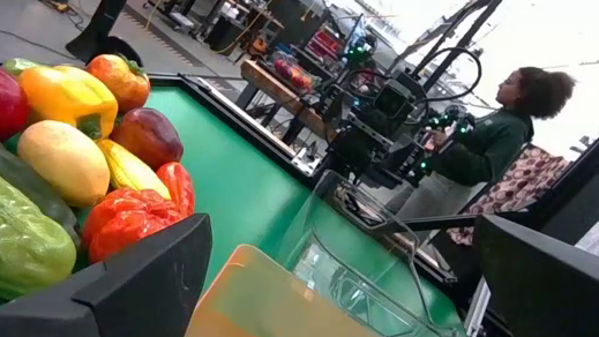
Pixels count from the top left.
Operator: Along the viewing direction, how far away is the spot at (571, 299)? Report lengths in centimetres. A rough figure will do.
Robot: approximately 7 centimetres
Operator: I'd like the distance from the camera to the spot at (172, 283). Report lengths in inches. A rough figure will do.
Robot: approximately 3 inches
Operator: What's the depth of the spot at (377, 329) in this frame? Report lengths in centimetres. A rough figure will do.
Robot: approximately 32 centimetres
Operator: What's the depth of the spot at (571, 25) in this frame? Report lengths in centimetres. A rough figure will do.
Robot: approximately 359 centimetres
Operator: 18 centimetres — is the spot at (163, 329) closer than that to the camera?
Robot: yes
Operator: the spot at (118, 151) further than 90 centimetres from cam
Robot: no
